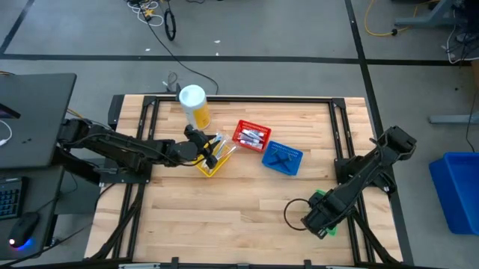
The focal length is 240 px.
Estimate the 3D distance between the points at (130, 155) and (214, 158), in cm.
33.1
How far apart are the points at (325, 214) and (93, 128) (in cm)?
71.4
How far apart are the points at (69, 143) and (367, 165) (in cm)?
83.3
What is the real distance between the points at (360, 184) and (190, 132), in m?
0.539
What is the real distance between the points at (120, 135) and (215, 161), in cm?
31.1
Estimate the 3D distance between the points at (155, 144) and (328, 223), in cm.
63.0
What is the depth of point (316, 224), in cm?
68.7
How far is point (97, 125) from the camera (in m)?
0.691
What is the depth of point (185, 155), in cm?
72.9
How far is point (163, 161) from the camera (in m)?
0.753
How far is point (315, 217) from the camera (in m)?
0.695
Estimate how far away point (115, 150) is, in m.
0.842
